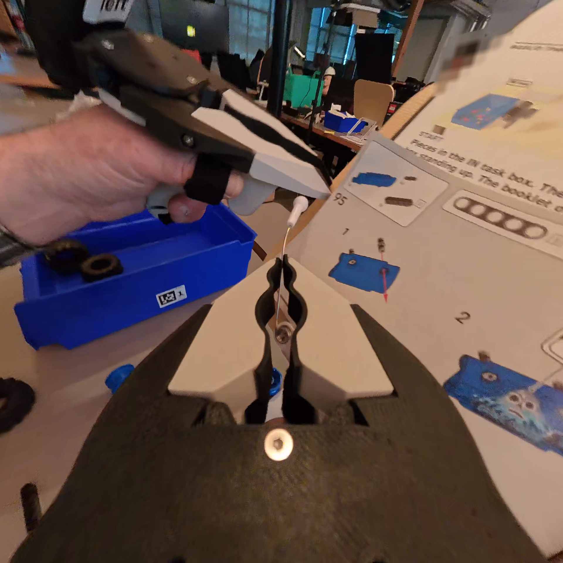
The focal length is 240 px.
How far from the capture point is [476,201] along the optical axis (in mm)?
131

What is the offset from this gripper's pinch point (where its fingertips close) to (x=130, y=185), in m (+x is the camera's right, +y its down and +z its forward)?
(-0.103, -0.050, 0.007)

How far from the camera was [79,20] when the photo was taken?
11.9 centimetres

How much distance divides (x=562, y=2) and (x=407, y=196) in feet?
0.576

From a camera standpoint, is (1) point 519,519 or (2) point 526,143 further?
(2) point 526,143

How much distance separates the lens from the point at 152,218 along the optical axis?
454 millimetres

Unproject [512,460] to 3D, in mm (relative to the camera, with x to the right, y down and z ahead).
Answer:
(79, 61, 81)

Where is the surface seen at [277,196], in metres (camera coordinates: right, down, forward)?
(-0.040, -0.859, 2.391)

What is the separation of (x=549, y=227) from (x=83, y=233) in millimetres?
539

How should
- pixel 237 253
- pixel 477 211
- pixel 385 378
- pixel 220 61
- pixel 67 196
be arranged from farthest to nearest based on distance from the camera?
pixel 220 61 > pixel 237 253 > pixel 67 196 > pixel 477 211 > pixel 385 378

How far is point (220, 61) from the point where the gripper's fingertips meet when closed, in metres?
2.647

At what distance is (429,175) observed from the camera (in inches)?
5.77

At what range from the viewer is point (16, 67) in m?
1.259

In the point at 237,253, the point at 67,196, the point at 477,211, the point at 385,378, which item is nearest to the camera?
the point at 385,378

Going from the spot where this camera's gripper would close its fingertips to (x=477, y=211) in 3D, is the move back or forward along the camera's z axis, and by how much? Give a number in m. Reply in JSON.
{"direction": "back", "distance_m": 0.025}

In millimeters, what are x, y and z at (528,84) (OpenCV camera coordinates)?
(147, -118, 141)

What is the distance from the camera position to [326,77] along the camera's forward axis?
10.606 ft

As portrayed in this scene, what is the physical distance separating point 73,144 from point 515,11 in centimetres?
828.2

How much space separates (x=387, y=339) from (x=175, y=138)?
146mm

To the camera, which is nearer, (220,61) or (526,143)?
(526,143)

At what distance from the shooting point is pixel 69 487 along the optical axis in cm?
4.6

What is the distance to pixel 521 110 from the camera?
0.452ft

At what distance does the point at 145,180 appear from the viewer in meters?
0.157

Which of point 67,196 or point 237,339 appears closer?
point 237,339

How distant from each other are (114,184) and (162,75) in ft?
0.237

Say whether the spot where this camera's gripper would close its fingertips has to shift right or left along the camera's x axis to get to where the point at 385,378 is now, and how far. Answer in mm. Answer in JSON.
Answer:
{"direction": "right", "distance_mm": 29}

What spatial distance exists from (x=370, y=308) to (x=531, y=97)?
0.155 m
